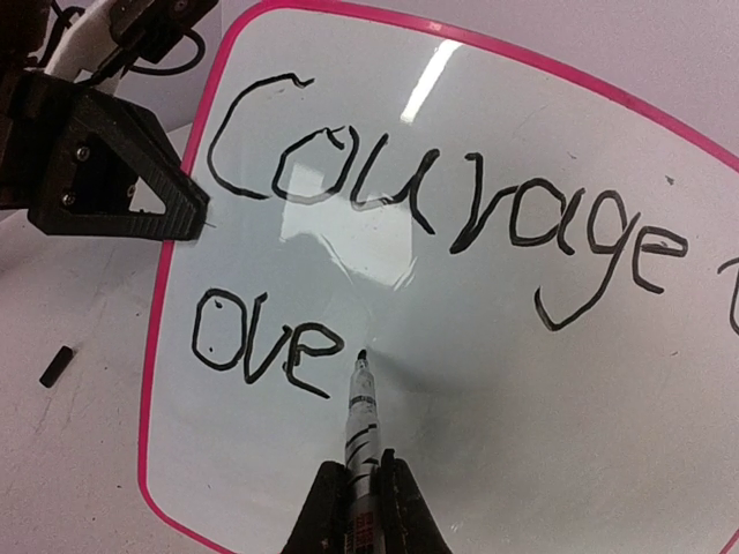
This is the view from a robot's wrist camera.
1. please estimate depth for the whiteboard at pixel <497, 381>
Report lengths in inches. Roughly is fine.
6 inches
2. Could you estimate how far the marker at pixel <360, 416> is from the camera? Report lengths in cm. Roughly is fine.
11 centimeters
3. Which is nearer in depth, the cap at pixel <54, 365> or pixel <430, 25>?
Pixel <430, 25>
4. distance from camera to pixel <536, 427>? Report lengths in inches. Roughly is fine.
6 inches
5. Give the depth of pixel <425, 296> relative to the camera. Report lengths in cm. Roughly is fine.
14 centimeters
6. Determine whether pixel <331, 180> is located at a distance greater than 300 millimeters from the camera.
No
